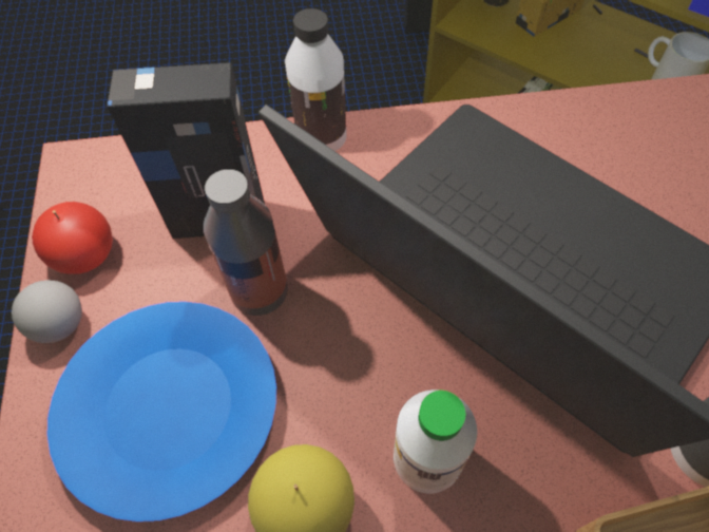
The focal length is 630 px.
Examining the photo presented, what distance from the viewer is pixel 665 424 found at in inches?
14.21

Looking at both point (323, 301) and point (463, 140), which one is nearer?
point (323, 301)

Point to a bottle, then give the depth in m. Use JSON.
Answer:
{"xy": [317, 79], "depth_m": 0.581}

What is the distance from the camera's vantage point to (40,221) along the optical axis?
56.1 centimetres

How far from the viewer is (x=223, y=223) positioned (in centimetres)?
46.7

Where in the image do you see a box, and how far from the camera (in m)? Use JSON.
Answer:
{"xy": [183, 136], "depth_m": 0.498}

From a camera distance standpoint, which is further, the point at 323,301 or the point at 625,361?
the point at 323,301

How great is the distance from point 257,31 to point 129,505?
164.2 cm

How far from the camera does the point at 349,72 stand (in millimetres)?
1768

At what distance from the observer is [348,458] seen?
506mm

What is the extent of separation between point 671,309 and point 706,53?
0.992 m

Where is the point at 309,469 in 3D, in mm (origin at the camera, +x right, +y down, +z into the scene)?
(-31, 140, 435)

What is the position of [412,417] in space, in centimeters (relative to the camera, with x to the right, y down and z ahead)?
(3.9, 10.3, 42.5)

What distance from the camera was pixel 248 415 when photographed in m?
0.514

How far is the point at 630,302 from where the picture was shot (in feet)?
1.831

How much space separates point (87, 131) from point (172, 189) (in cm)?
127.7

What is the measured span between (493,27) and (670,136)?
35.18 inches

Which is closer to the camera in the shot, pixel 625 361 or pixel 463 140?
pixel 625 361

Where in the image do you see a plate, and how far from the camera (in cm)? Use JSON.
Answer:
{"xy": [161, 411], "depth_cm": 52.6}

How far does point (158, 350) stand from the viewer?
55.3 centimetres
